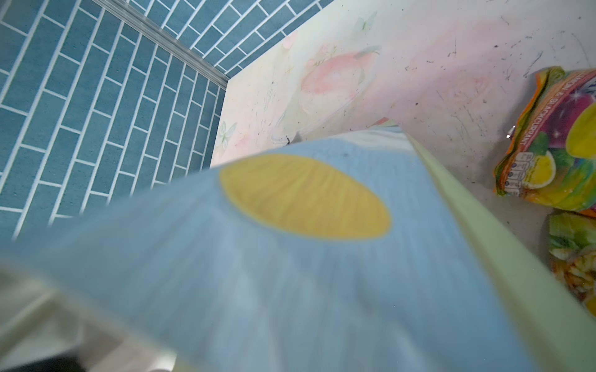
I want to know how far point 343,353 is from the blue wall at pixel 143,115. Answer in cm. Number only. 74.4
I want to know how far point 348,22 is from point 205,161. Answer in cm. Number only. 57.3
I want to know how far point 127,165 is from point 91,88. Answer in cm. Number only. 18.5
I want to know how far point 532,133 is from point 99,164. Answer in cm. Number only. 79.4
Is point 348,22 nearer to the camera than the blue wall at pixel 143,115, or the other way round? point 348,22
Which is nearer in depth, point 343,353 or point 205,161? point 343,353
